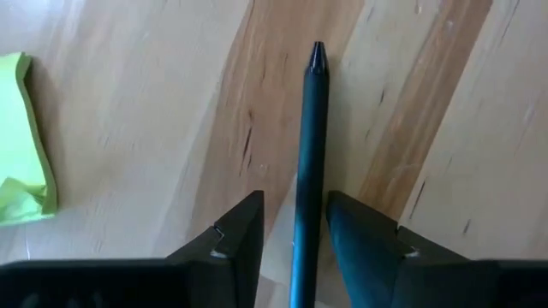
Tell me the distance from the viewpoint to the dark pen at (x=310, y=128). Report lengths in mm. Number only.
95

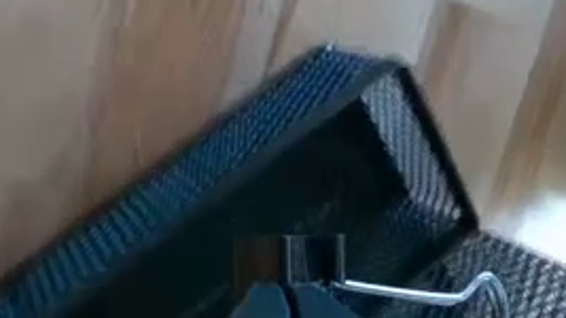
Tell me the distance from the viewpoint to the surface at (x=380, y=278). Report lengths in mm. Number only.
176

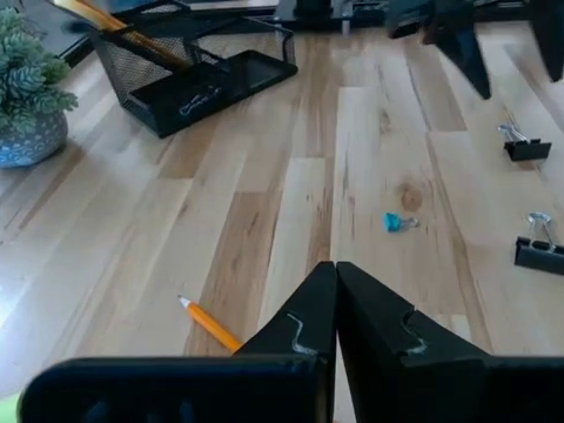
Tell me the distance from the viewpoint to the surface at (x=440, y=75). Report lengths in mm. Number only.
461

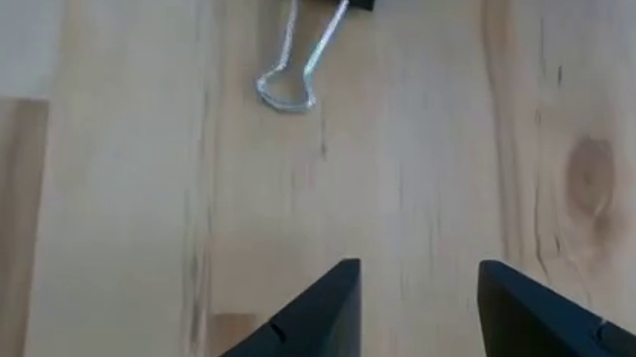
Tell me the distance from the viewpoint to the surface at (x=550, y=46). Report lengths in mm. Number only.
150

